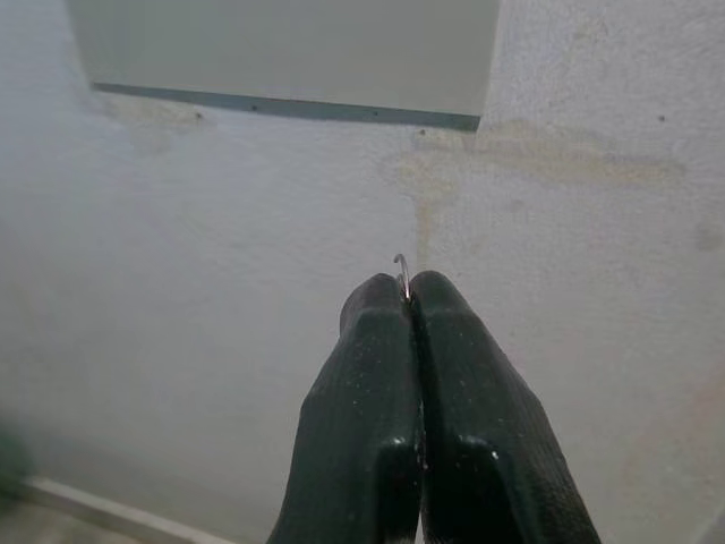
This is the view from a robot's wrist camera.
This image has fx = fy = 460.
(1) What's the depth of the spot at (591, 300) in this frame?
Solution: Roughly 33.2 cm.
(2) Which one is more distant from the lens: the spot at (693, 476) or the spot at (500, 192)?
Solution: The spot at (693, 476).
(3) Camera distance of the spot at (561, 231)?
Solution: Roughly 31.0 cm.
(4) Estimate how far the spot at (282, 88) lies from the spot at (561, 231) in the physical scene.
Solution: Roughly 21.0 cm.
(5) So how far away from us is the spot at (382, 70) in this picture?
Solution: Roughly 28.1 cm.
